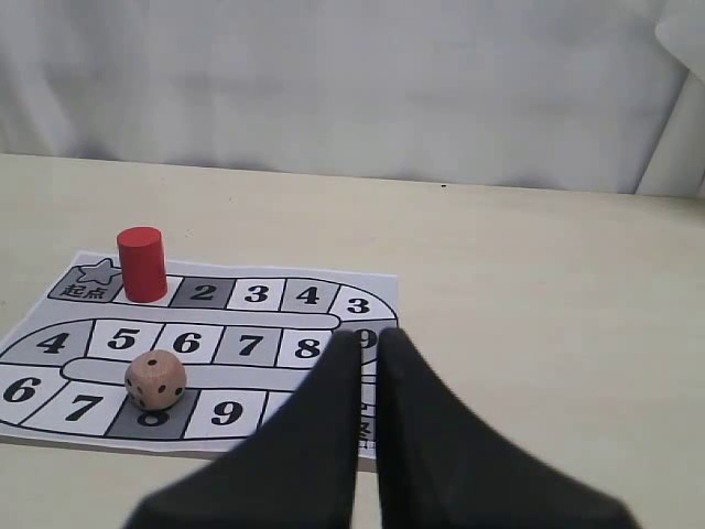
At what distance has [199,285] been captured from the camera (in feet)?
1.58

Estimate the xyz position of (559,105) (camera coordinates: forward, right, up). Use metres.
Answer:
(0.671, 0.255, 0.169)

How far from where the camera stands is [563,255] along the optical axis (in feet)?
1.91

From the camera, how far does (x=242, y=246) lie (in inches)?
21.48

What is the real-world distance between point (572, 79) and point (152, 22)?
49.2 cm

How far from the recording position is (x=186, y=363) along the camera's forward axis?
0.40m

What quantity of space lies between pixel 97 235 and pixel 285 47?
294mm

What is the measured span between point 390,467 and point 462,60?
0.62 metres

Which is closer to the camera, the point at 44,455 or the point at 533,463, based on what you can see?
the point at 533,463

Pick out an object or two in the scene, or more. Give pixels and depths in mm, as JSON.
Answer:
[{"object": "board", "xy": [257, 294], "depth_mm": 477}, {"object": "die", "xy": [155, 379], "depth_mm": 346}]

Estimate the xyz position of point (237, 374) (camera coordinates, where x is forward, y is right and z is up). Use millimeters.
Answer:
(394, -82, -95)

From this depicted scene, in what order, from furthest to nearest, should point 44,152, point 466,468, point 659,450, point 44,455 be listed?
1. point 44,152
2. point 659,450
3. point 44,455
4. point 466,468

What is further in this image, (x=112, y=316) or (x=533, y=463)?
(x=112, y=316)

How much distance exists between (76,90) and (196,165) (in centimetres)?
16.1

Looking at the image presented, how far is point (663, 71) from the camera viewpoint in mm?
650

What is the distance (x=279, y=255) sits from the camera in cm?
53.6

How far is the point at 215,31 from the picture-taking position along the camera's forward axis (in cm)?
62.1

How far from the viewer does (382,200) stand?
26.17 inches
